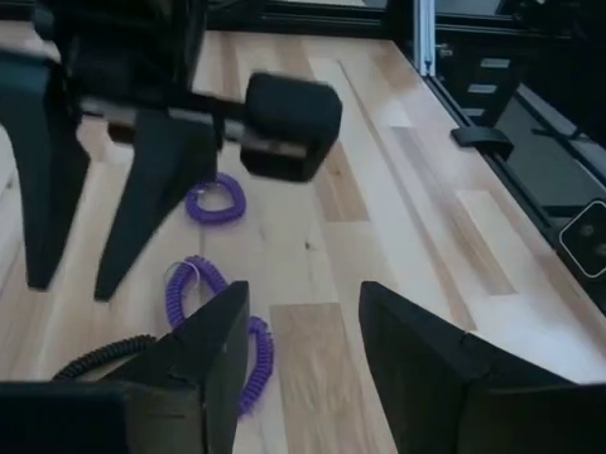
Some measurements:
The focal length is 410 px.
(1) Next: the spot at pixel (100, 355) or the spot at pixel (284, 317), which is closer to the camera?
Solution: spot at pixel (100, 355)
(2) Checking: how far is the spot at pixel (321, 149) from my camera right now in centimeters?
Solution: 17.3
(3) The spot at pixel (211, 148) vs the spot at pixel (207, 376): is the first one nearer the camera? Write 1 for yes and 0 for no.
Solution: 0
